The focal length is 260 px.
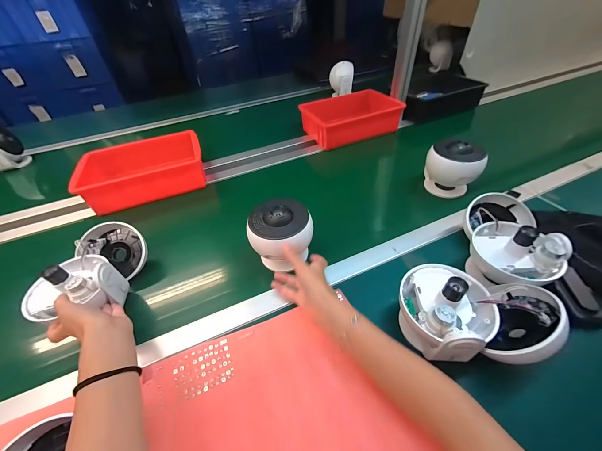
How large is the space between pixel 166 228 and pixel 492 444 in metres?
0.83

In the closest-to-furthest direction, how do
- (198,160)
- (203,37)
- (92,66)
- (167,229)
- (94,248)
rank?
(94,248) → (198,160) → (167,229) → (92,66) → (203,37)

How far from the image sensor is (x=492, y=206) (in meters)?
0.51

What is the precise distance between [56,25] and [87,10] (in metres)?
0.24

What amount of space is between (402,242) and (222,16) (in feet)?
8.19

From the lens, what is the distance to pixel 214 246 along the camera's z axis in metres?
0.86

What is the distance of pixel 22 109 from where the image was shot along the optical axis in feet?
6.20

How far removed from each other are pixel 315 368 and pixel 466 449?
6.72 inches

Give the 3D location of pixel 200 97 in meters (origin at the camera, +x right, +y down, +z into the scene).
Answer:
(-0.891, -1.130, 2.277)

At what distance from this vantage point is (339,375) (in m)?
0.33

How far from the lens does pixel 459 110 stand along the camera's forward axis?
102.8 centimetres

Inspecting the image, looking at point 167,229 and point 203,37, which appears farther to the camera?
point 203,37

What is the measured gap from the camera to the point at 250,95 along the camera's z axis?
2.28 metres

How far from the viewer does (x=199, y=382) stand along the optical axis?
35.0 centimetres

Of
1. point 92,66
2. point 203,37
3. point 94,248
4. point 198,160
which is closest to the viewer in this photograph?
point 94,248

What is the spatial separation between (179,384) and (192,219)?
56.1 cm

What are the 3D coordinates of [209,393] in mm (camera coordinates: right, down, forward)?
(-121, 223, 340)

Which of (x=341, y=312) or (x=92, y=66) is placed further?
(x=92, y=66)

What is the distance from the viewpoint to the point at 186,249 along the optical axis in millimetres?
823

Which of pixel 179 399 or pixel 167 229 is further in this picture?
pixel 167 229

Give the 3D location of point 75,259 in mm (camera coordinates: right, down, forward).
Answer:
(-392, 60, 447)

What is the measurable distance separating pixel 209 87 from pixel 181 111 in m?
0.35

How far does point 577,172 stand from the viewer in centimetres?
65.6
